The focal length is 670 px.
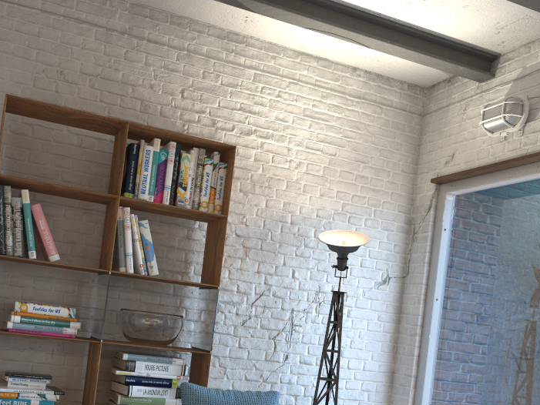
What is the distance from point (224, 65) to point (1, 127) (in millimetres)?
1545

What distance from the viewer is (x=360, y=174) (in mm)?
4963

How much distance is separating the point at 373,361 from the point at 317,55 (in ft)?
7.24

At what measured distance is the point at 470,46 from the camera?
14.9ft

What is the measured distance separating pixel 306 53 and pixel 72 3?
62.2 inches

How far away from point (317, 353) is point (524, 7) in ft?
8.05

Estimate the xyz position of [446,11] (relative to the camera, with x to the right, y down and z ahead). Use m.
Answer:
(1.01, -1.07, 4.14)

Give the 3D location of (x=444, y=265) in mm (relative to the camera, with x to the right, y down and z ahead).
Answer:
(1231, 445, 4781)

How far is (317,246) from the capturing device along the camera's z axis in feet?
15.6

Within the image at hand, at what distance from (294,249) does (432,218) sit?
103 cm

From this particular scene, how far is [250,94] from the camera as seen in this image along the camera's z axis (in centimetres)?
468

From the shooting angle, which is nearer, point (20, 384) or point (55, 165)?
point (20, 384)

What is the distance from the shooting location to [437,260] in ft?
15.6

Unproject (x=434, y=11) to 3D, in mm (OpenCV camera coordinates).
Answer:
(937, -1077, 4144)

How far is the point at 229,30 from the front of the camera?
4.67m

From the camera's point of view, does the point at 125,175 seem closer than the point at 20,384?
No

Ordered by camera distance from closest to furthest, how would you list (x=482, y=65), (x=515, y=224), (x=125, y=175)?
1. (x=125, y=175)
2. (x=515, y=224)
3. (x=482, y=65)

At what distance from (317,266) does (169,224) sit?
111cm

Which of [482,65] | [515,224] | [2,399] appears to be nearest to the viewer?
[2,399]

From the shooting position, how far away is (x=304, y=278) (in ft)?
15.4

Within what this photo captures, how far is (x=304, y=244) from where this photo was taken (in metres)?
4.71

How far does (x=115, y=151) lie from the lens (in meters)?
4.08

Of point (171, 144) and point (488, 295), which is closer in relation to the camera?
point (171, 144)
